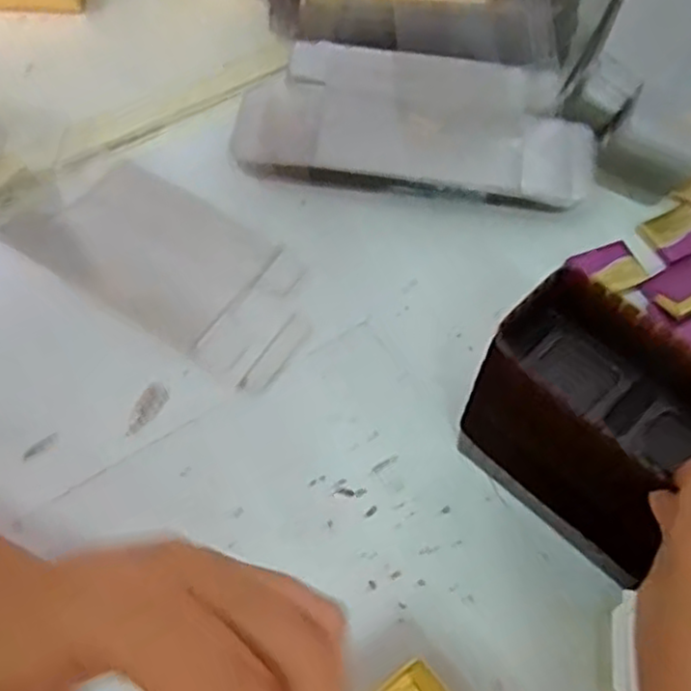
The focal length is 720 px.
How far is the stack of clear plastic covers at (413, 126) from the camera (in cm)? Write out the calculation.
Endpoints: (243, 99), (596, 147)
Actual size ≈ 21.3 cm
Apparent size = √((596 − 243)² + (147 − 99)²) = 356 px
Depth = focal length × actual size ÷ apparent size = 720 × 21.3 ÷ 356 = 43.1 cm
